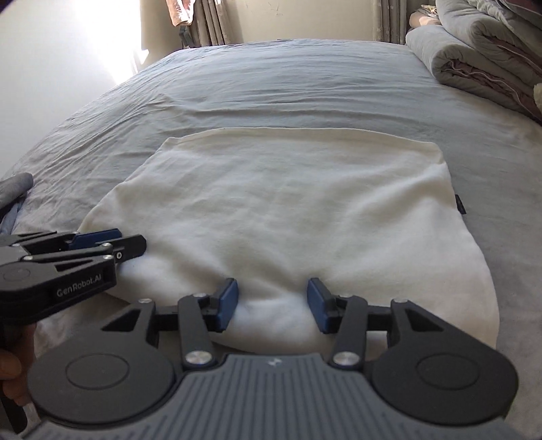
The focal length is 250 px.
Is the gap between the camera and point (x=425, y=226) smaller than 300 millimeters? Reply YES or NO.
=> YES
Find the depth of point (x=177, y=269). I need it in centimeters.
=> 15.4 centimeters
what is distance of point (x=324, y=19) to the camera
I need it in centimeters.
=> 166.4 centimeters
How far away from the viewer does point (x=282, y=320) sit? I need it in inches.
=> 4.9 inches
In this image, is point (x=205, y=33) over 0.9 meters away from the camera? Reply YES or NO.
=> YES
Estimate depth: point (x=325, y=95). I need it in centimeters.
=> 39.8 centimeters
